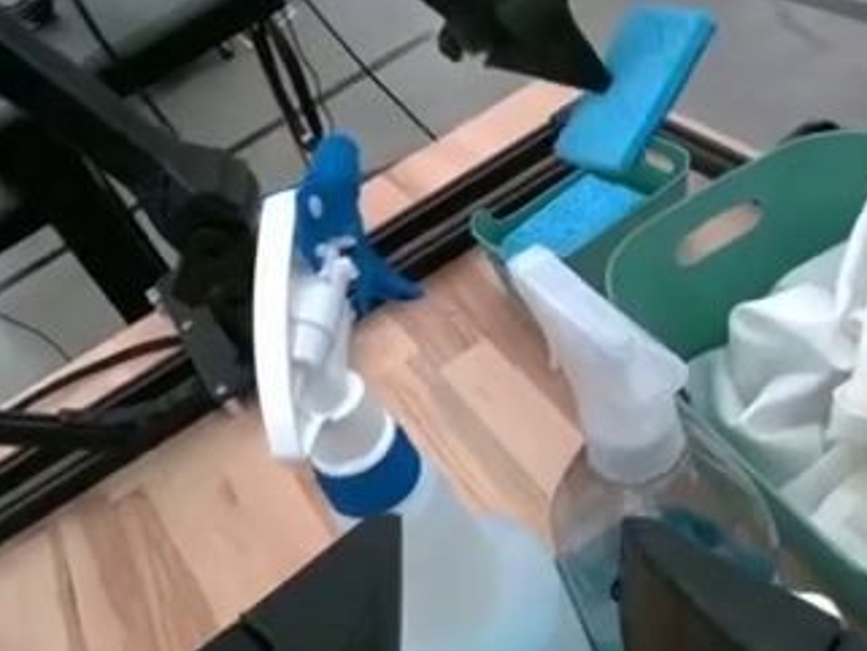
The maximum extent of the blue sponge @ (654, 49) is roughly 11.3 centimetres.
Between the blue sponge @ (654, 49) and the white cloth @ (803, 387), the distance is 23.3 centimetres.
